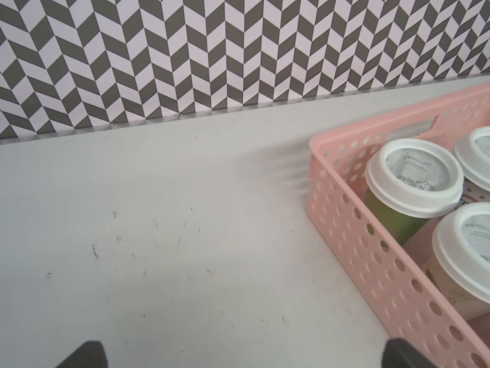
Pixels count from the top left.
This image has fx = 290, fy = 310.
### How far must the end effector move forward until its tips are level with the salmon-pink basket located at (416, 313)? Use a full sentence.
Along where the gripper points, the separation between its tips and the salmon-pink basket located at (416, 313) is 2.6 inches.

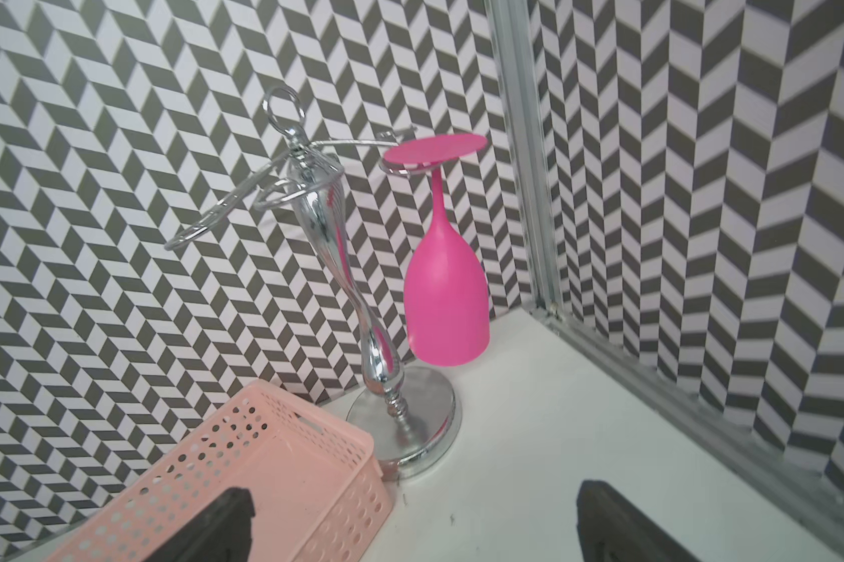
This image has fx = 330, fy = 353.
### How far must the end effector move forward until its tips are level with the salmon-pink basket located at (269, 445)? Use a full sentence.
Along where the gripper points, the separation between its tips and the salmon-pink basket located at (269, 445) is 10.5 inches.

